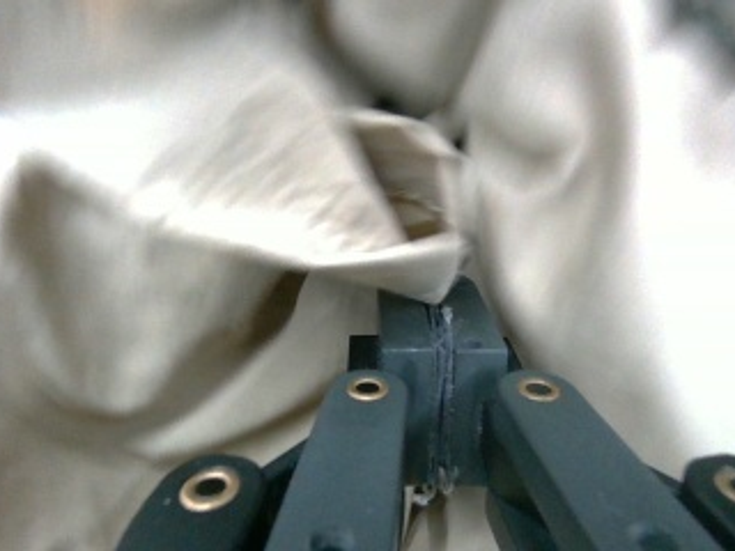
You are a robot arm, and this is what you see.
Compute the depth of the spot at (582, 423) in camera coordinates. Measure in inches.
2.6

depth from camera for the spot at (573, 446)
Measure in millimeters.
62

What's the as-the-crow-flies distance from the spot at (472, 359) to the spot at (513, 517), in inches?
0.9

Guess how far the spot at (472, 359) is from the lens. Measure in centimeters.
8.0

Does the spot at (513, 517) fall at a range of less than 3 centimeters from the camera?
no

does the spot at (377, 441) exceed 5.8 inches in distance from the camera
no

